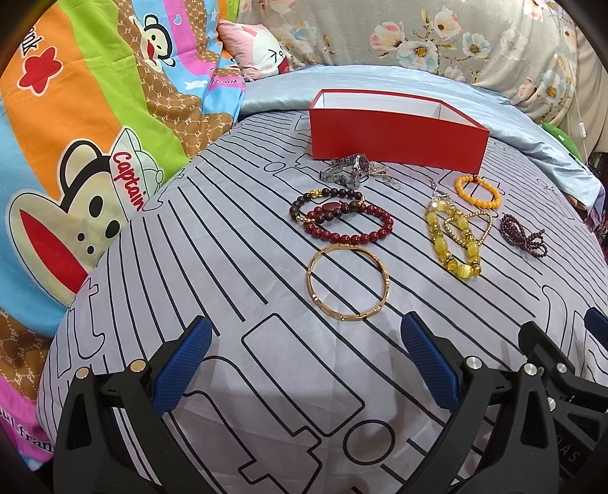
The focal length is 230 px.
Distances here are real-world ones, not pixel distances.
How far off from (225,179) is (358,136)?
0.164 m

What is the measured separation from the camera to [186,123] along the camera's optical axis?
1.304ft

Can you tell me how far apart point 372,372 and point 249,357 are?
69 mm

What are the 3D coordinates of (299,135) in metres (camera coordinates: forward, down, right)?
(0.339, -0.174, -0.007)

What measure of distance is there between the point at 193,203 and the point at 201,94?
1.215 ft

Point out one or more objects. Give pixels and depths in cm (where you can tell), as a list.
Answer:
- gold bangle (349,283)
- red box (397,138): 23.3 cm

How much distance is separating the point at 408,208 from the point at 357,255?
0.260ft

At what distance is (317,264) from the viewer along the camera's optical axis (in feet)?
0.541

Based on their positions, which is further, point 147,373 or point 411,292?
point 411,292

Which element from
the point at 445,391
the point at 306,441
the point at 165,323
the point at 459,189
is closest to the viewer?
the point at 445,391

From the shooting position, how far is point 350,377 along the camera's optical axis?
4.26 inches

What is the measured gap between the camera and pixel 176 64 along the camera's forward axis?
395 millimetres

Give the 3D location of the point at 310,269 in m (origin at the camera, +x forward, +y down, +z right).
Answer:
(0.161, 0.016, 0.004)

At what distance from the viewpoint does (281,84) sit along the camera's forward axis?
1.950 feet

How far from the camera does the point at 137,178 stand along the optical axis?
0.786 ft

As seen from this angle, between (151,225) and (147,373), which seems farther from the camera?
(151,225)

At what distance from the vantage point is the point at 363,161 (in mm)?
238

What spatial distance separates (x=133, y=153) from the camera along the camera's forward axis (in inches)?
8.84
